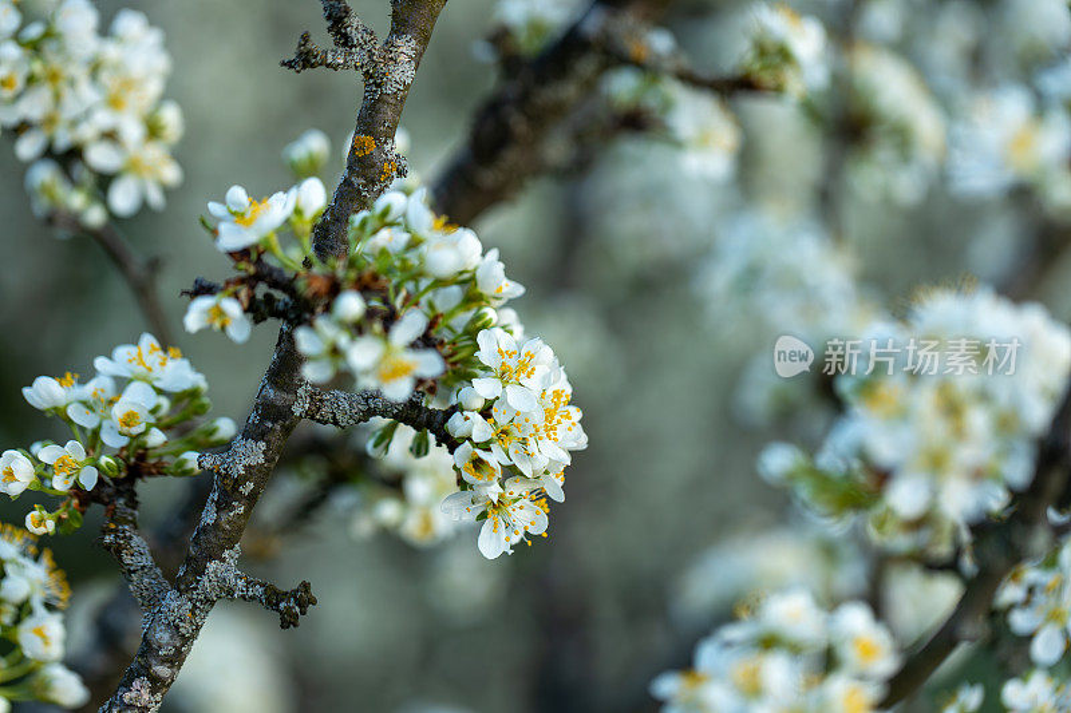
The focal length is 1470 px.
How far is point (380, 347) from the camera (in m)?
0.310
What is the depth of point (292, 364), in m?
0.325
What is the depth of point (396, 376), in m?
0.313
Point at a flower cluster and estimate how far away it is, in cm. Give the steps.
Location: (411, 345)
Edges: (230, 189), (560, 498)
Apparent size = √((560 - 230)² + (498 - 189)²) = 452 px
True size ≈ 10.1 cm
Depth = focal length · true size / apparent size = 1470 · 10.1 / 452 = 32.8 cm
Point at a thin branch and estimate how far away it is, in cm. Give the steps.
Location: (372, 408)
Edges: (299, 400), (447, 420)
Apparent size = √((447 - 299)² + (420 - 400)²) = 149 px
True size ≈ 3.4 cm
Depth = focal length · true size / apparent size = 1470 · 3.4 / 149 = 33.5 cm
